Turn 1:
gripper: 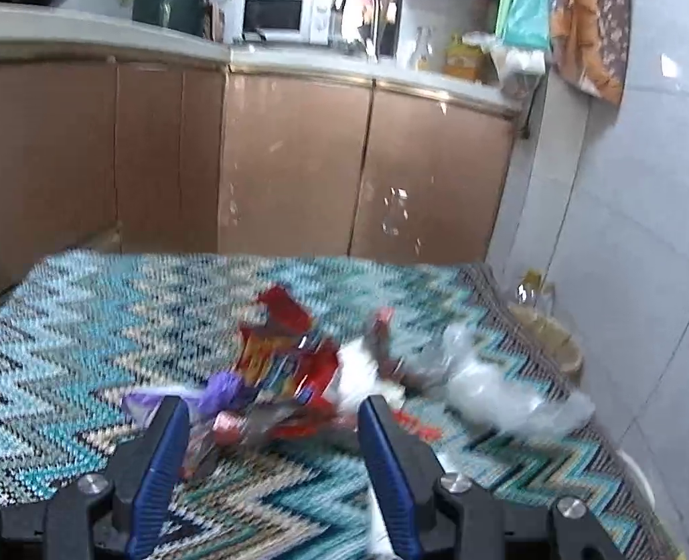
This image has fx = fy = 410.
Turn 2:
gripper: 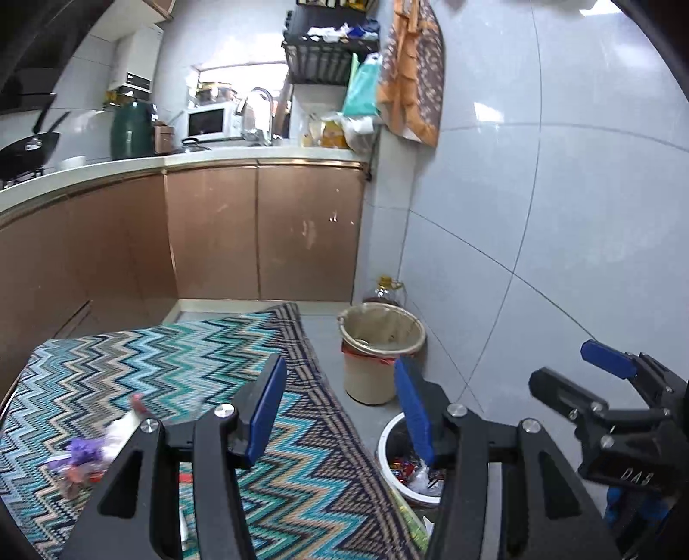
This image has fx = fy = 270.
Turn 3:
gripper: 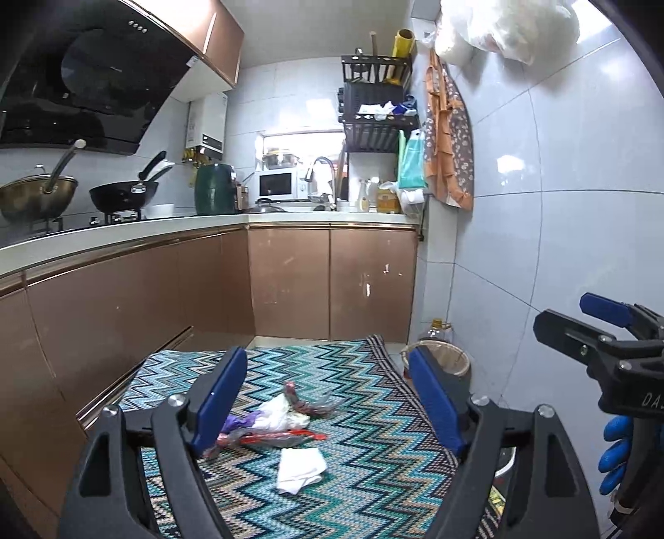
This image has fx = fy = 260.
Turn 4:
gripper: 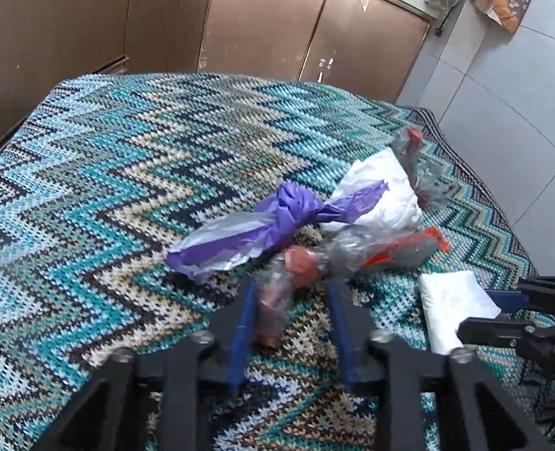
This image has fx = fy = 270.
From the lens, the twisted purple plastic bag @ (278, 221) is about 14 centimeters away.
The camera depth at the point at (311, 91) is 35 centimeters.
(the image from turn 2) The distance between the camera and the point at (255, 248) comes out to 113 centimeters.
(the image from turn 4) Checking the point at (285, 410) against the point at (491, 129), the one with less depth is the point at (285, 410).
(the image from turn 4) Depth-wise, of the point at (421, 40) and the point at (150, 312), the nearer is the point at (150, 312).
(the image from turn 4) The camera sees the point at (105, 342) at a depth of 10 centimeters.
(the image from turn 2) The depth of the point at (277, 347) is 40 centimeters.
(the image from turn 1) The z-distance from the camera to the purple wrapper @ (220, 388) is 26 centimeters.
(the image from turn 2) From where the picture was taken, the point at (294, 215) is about 109 centimeters away.
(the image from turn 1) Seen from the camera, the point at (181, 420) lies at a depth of 10 centimeters.
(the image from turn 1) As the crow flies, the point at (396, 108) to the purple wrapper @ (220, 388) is 108 centimeters.
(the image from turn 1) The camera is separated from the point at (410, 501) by 7 centimeters.
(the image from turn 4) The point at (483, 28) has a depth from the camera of 58 centimeters.
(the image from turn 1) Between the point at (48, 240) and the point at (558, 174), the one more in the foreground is the point at (48, 240).
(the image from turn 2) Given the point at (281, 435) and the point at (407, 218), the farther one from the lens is the point at (407, 218).
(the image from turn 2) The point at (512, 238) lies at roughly 43 centimeters from the camera.
